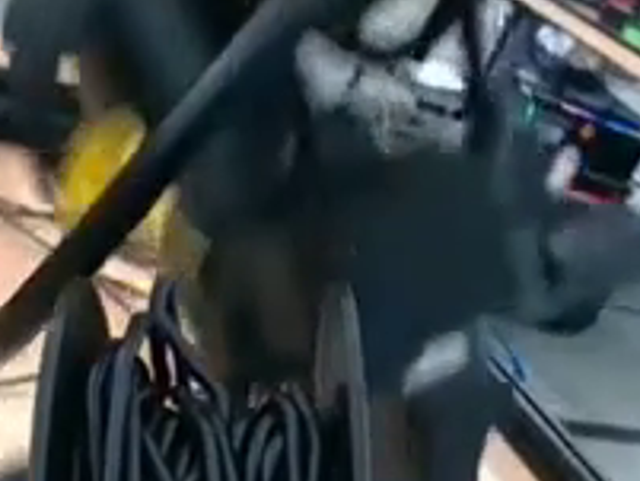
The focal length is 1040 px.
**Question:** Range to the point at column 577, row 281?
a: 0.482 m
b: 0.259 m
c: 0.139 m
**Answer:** b: 0.259 m

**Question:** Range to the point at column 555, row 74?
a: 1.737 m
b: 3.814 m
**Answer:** b: 3.814 m

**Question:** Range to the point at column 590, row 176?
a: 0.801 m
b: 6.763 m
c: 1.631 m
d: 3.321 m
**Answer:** d: 3.321 m

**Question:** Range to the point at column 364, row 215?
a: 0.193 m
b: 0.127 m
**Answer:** a: 0.193 m

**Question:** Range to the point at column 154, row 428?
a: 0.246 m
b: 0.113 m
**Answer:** b: 0.113 m

